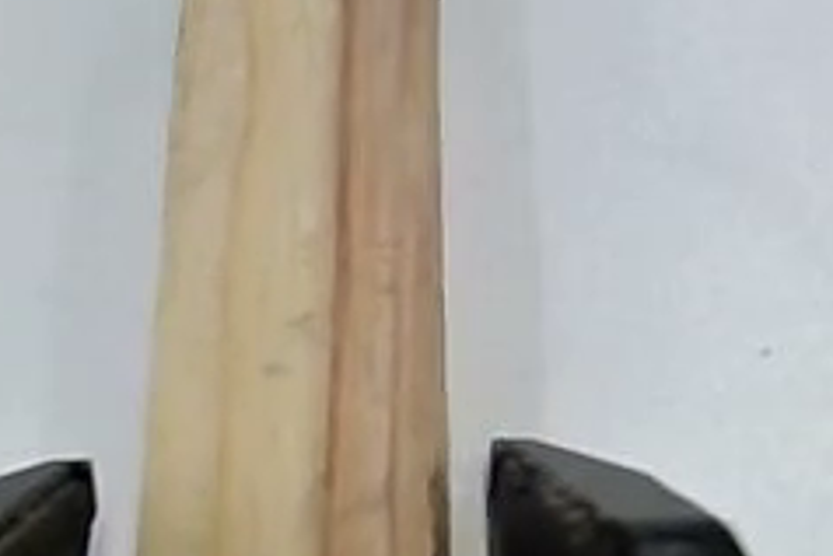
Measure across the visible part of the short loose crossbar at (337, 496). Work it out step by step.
True size ≈ 2.7 cm
Edges: (141, 496), (446, 496)
Apparent size = 446 − 141 = 305 px
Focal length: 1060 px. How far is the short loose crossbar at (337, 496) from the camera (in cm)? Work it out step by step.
Depth = focal length × true size / apparent size = 1060 × 2.7 / 305 = 9.4 cm
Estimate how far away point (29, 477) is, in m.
0.09
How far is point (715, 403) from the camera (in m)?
0.11
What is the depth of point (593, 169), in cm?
11.7
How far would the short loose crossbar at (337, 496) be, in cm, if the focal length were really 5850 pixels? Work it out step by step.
Depth = focal length × true size / apparent size = 5850 × 2.7 / 305 = 51.8 cm
